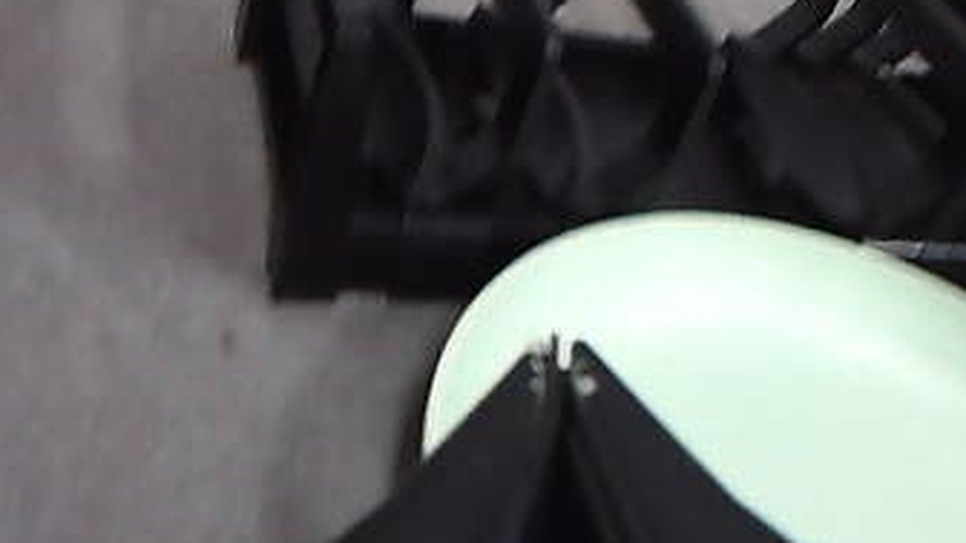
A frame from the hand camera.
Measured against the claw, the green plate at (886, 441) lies right.
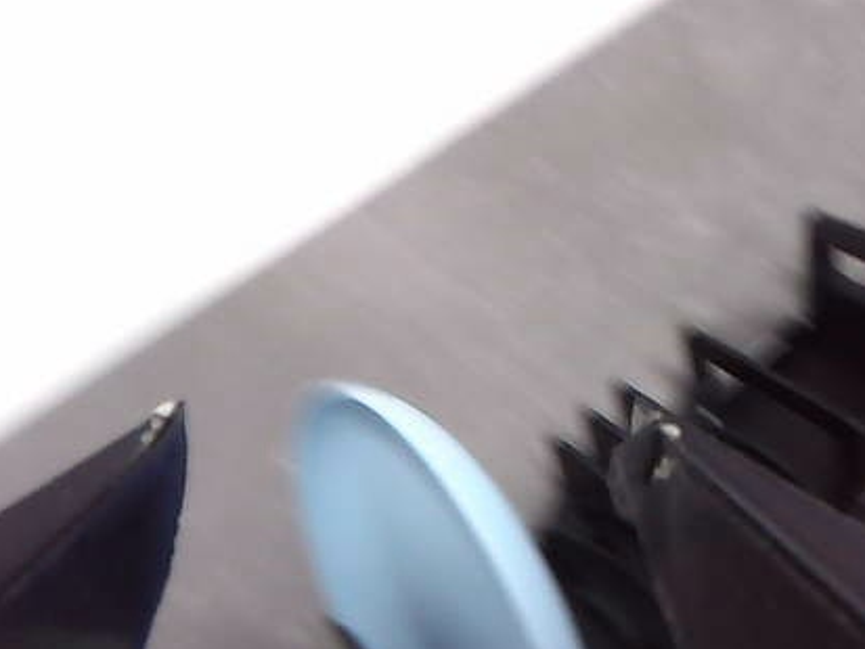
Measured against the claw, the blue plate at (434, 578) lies right.
